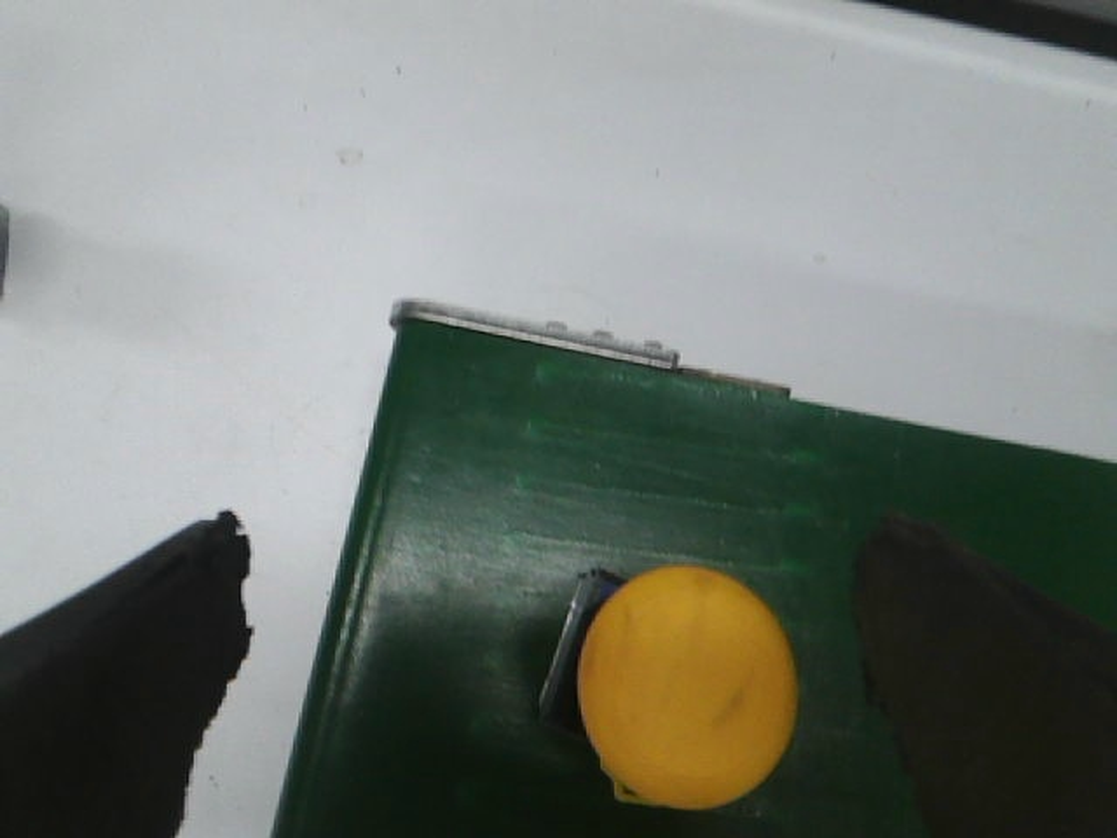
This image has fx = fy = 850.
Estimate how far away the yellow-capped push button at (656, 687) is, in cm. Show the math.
True span ≈ 3.9 cm
Endpoints: (578, 687), (796, 687)
Span in the image = 796 - 578 = 218 px
Depth = focal length · true span / span in the image = 850 · 3.9 / 218 = 15.2 cm
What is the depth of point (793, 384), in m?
0.305
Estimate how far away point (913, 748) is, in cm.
9.0
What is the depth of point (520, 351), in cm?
23.3
